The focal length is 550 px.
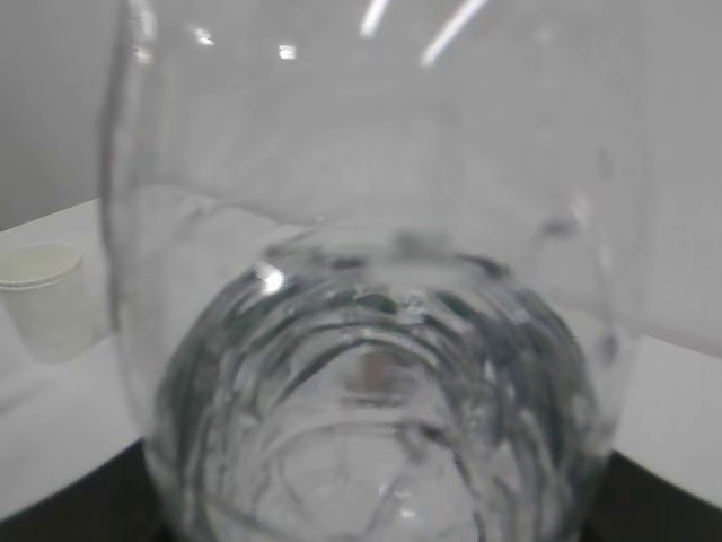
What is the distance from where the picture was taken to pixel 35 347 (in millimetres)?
464

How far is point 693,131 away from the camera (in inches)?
16.54

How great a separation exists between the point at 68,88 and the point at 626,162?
26.50 inches

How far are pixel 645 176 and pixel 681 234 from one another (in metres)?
0.057

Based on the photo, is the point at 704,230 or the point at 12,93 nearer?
the point at 704,230

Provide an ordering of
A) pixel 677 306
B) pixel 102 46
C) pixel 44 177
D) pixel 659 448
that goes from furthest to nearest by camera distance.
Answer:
pixel 44 177 → pixel 102 46 → pixel 677 306 → pixel 659 448

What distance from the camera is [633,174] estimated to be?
0.459 metres

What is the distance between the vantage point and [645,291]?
0.499m

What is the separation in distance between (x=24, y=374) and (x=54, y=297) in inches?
3.13

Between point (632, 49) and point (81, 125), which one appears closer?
point (632, 49)

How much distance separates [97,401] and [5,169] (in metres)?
0.620

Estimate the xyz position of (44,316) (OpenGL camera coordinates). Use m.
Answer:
(-0.256, -0.053, -0.448)

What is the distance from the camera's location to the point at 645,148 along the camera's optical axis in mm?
447

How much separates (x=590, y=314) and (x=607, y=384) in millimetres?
64

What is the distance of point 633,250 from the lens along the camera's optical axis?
0.481m

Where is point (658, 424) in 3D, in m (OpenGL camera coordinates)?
(0.216, -0.127, -0.410)

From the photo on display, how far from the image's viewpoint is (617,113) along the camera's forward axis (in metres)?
0.447

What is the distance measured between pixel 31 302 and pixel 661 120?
1.668 ft

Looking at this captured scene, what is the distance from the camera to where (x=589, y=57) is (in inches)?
17.36

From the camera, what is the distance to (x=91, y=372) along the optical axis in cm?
46.3

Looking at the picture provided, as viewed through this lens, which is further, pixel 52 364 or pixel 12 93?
pixel 12 93

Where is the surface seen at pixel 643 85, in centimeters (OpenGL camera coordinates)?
(21.6, 12.7, -43.0)

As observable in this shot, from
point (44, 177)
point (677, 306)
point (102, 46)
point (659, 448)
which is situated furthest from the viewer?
point (44, 177)
